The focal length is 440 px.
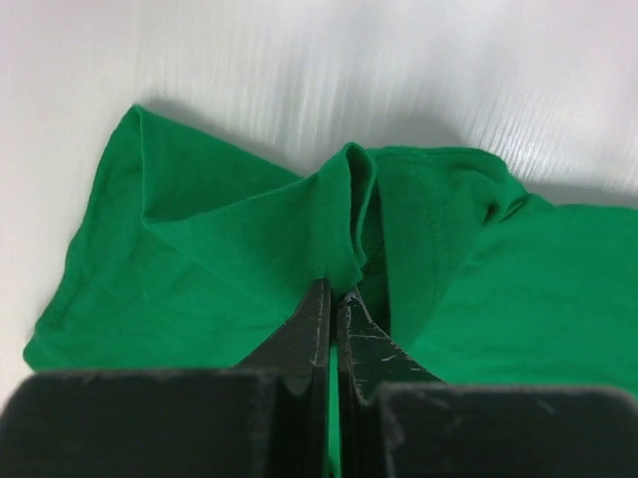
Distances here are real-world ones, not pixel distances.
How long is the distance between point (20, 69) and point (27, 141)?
0.033m

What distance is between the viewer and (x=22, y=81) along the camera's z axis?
205mm

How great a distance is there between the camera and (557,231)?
0.689 ft

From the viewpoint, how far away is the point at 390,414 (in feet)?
0.106

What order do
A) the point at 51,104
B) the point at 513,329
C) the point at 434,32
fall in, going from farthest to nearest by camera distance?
1. the point at 513,329
2. the point at 51,104
3. the point at 434,32

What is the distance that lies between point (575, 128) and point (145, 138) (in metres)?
0.198

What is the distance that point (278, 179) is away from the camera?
0.211 m

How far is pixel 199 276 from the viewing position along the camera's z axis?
23.5 centimetres

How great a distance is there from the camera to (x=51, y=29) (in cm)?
19.5

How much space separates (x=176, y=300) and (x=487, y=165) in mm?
175

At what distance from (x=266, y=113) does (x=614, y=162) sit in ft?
0.542

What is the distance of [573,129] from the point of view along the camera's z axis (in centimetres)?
19.5

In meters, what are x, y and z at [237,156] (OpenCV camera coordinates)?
(-0.039, -0.039, 0.209)

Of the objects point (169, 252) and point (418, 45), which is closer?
point (418, 45)

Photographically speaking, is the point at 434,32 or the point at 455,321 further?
the point at 455,321

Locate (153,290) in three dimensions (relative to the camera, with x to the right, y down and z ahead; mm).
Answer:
(-90, 28, 240)

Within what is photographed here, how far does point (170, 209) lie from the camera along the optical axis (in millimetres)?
208

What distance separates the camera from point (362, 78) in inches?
7.62

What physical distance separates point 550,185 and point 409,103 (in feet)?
0.262

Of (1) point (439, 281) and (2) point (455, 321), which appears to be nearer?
(1) point (439, 281)

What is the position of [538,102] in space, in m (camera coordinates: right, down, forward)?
(0.099, -0.062, 0.192)

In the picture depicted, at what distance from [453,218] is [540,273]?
2.58 inches

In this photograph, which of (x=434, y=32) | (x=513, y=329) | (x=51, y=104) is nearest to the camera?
(x=434, y=32)
